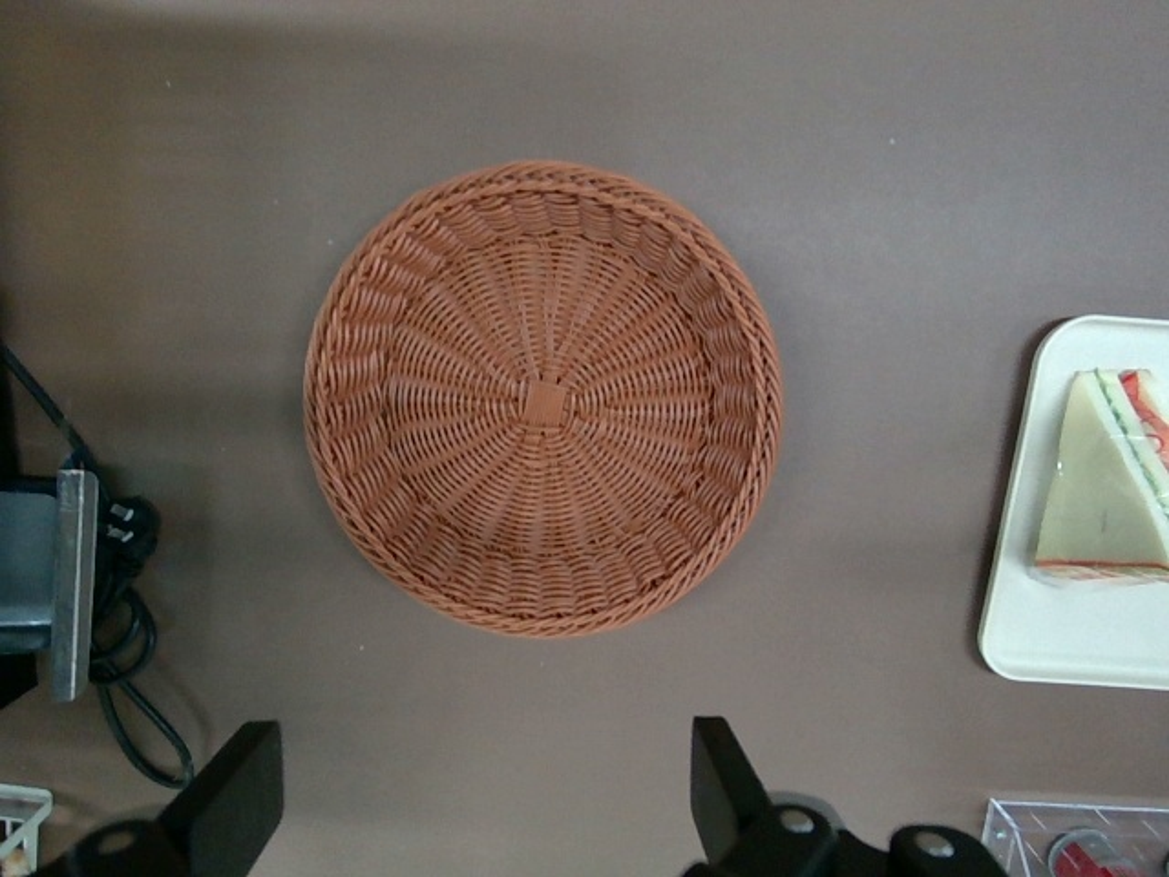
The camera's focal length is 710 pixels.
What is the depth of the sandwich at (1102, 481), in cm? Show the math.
Real size ≈ 13.8 cm
Opposite edges: (1102, 371), (1102, 576)
Apparent size = 576 − 371 = 205 px
Depth = focal length × real size ÷ apparent size = 710 × 13.8 ÷ 205 = 47.8 cm
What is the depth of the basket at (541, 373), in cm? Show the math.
Real size ≈ 29.1 cm
Opposite edges: (305, 400), (780, 400)
Apparent size = 780 − 305 = 475 px
Depth = focal length × real size ÷ apparent size = 710 × 29.1 ÷ 475 = 43.5 cm
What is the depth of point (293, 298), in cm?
47.1
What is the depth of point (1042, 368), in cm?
47.7
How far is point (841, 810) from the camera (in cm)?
54.7
